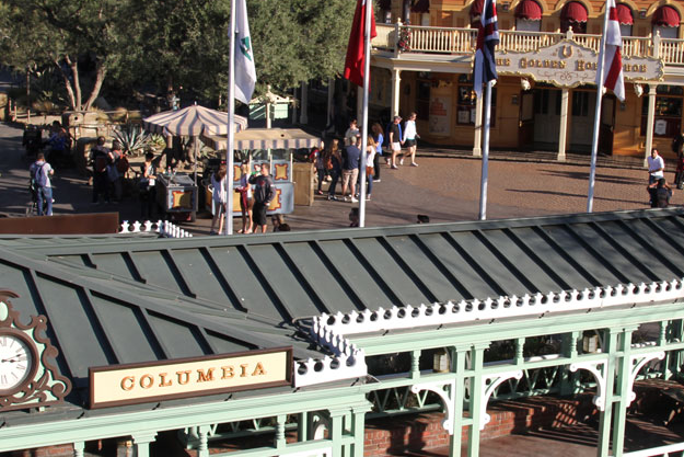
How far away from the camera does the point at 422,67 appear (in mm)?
30654

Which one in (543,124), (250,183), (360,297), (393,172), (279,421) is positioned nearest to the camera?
(279,421)

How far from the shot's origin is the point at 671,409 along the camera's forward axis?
13419mm

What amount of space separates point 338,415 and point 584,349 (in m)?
6.35

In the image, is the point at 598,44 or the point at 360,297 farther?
the point at 598,44

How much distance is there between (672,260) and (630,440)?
2.74 m

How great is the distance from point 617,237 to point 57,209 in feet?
48.3

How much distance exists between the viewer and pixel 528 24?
32.4m

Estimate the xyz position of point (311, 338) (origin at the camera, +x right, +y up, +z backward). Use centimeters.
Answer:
(-26, -93, -882)

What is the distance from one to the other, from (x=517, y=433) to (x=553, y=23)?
21.5m

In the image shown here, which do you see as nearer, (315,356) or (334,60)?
(315,356)

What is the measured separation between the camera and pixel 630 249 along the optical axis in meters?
11.5

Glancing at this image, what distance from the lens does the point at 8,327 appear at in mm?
7026

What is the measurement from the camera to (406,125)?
29.6 m

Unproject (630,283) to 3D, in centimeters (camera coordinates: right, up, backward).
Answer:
(308, -59, -1076)

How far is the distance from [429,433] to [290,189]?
1081cm

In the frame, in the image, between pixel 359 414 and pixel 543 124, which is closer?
pixel 359 414

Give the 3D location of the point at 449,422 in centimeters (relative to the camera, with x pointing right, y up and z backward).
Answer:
(100, -180, -955)

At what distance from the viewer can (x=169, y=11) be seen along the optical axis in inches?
1048

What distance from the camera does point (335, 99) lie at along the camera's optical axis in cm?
3929

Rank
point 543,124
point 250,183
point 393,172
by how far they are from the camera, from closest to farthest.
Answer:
point 250,183, point 393,172, point 543,124

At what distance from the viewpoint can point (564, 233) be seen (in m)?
11.6

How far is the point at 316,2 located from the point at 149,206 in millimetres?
8133
